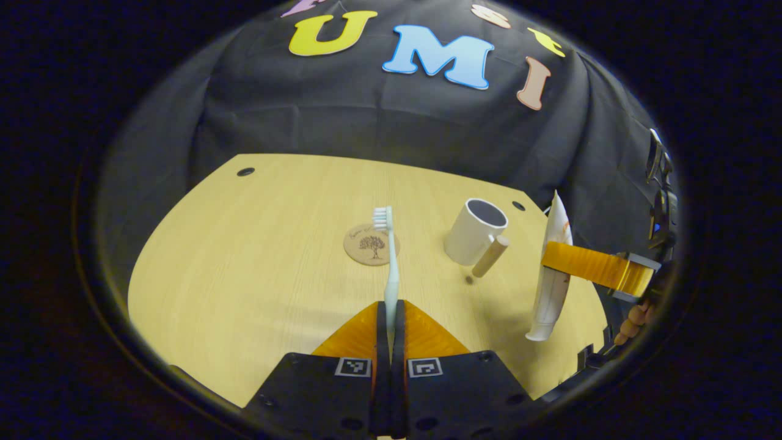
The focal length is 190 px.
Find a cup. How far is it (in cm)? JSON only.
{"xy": [475, 231], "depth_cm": 28.8}
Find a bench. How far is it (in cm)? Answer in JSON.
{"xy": [244, 275], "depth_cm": 23.0}
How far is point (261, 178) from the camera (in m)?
0.489
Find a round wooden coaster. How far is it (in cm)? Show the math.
Position in the image: (366, 244)
Edges: (343, 244), (387, 244)
Apparent span = 387 - 343 = 44 px
Actual span ≈ 7.7 cm
Depth = focal length · actual span / apparent span = 190 · 7.7 / 44 = 33.2 cm
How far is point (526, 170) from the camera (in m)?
0.773
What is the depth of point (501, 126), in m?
0.639
